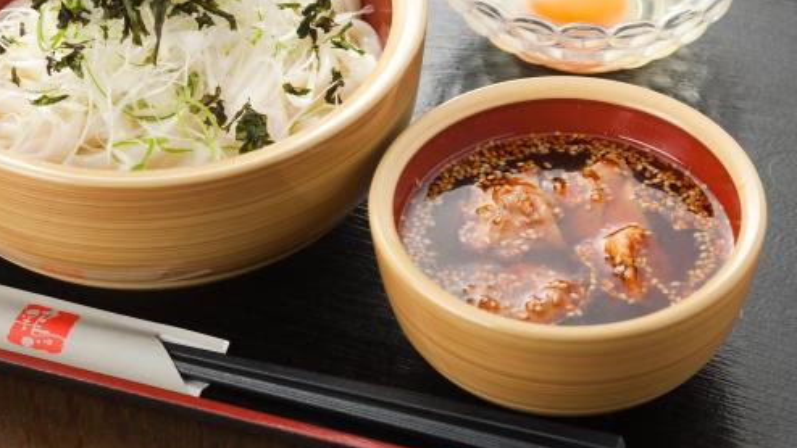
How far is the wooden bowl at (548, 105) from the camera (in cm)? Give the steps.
Edge pixels: (371, 239), (765, 239)
Real size ≈ 11.6 cm
Size in pixels = 765 - 371 = 394 px
Focal length ≈ 1850 px
Depth = focal length × real size / size in pixels = 1850 × 11.6 / 394 = 54.5 cm
